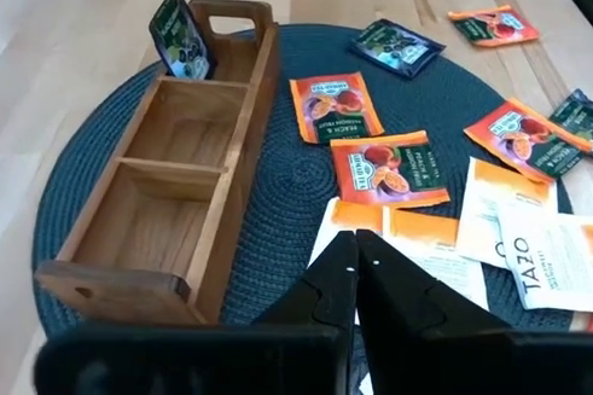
Select down or up: on screen, which way is the orange tea sachet at (x=333, y=103) from the wooden tray at (x=172, y=236)?
(a) up
(b) down
Answer: (a)
Taking the orange tea sachet at (x=333, y=103) as the fixed target, in which direction, right or left, must the dark tea sachet at (x=182, y=48) travel within the frame?
(a) left
(b) right
Answer: (b)
With fingers that open to 4.1 cm, is the orange tea sachet at (x=333, y=103) narrow enough for the gripper to close around it?
(a) Yes
(b) No
Answer: (b)
To place the orange tea sachet at (x=333, y=103) at the wooden tray at (x=172, y=236), which direction across the image would it travel, left or right?
(a) left
(b) right
Answer: (a)
